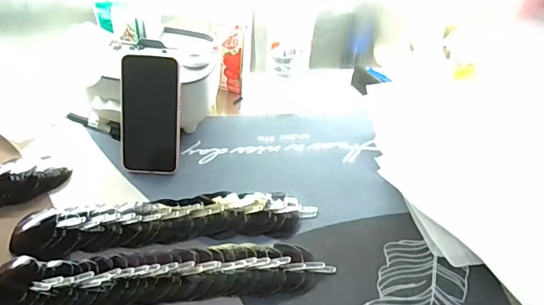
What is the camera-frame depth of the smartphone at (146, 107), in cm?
59.8
